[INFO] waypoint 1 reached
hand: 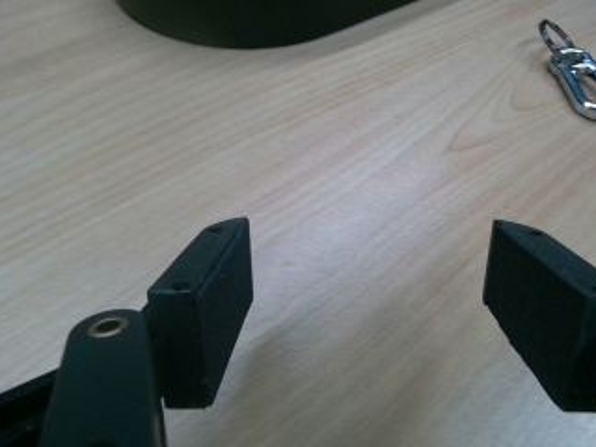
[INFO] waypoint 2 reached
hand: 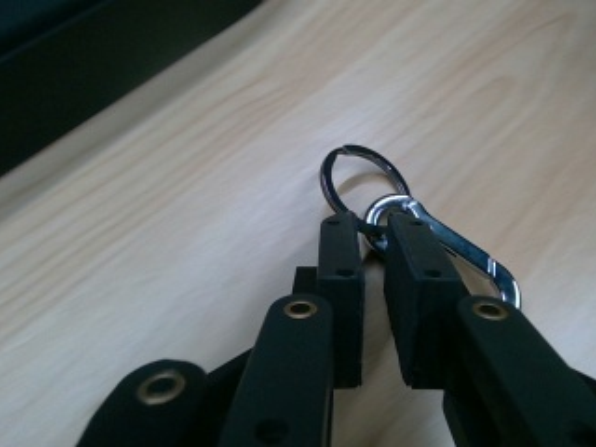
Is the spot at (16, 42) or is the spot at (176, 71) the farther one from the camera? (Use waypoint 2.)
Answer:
spot at (176, 71)
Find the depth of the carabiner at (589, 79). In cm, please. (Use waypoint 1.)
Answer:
19
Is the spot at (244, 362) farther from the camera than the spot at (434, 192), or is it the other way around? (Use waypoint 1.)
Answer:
spot at (434, 192)
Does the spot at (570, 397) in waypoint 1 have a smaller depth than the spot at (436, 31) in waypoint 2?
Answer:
yep
